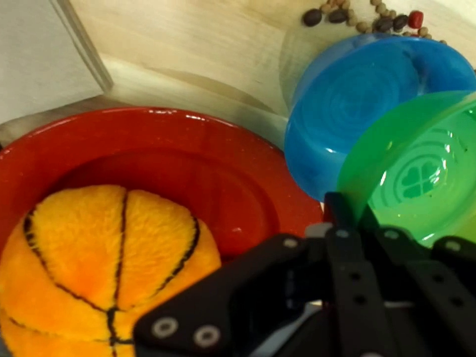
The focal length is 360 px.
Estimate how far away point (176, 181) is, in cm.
26.9
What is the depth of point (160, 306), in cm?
9.0
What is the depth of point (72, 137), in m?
0.21
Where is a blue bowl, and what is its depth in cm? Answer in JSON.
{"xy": [361, 103], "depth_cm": 24.5}
